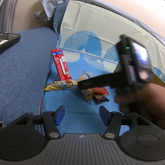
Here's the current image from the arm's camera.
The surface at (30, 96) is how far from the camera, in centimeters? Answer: around 12.4 cm
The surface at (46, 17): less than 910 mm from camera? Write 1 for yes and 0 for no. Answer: 1
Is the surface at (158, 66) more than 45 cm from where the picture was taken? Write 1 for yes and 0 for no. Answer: 1
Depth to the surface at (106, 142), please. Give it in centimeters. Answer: around 5.0 cm
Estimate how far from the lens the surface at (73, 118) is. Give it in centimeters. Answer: around 24.1 cm
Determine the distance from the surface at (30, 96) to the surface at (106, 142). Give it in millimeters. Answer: around 120 mm
